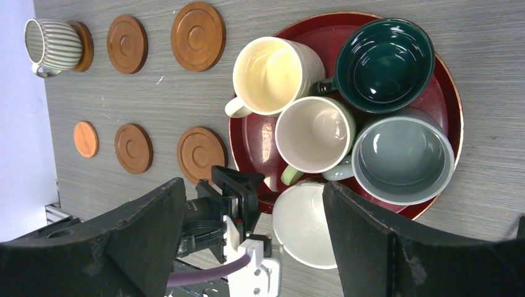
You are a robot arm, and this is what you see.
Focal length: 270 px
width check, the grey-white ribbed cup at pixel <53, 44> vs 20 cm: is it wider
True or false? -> False
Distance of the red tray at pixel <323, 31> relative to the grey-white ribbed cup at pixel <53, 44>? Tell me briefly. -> Around 52.5 cm, point to point.
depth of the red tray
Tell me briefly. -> Maybe 35.6 cm.
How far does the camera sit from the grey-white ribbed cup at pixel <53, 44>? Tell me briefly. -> Its depth is about 52.6 cm.
